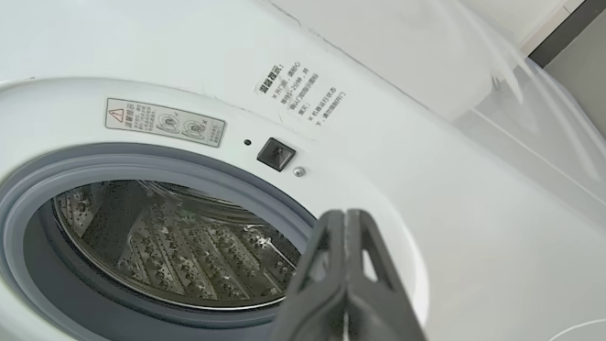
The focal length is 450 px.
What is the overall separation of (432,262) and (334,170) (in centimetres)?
12.1

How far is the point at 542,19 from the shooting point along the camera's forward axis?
2.729ft

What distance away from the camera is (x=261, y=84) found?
0.940 feet

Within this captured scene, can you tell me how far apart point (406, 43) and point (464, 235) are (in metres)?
0.161

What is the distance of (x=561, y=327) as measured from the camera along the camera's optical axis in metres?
0.426

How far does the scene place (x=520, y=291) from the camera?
1.292 feet

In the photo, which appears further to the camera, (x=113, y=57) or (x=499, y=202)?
(x=499, y=202)

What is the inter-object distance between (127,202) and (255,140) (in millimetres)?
505

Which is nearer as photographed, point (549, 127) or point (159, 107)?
point (159, 107)

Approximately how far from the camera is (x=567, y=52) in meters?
0.843

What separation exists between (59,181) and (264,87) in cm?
19.9

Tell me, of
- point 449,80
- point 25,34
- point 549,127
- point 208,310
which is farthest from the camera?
point 208,310

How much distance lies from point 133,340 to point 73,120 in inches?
12.75

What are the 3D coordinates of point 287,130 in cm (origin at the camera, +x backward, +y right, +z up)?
(-32.9, -1.1, 2.9)

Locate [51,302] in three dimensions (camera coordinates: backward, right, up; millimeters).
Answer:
(-495, -270, -141)

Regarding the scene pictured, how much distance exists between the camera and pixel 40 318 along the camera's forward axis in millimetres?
516

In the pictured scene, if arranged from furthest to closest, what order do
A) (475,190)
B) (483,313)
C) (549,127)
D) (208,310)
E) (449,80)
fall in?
(208,310)
(549,127)
(483,313)
(449,80)
(475,190)

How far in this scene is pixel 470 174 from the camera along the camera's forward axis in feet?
1.039

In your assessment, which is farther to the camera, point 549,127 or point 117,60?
point 549,127

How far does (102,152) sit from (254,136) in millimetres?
120

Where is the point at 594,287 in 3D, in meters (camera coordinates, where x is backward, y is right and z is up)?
(-0.385, 0.266, -0.106)

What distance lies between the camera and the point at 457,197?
1.084ft

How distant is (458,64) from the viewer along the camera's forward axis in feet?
1.385
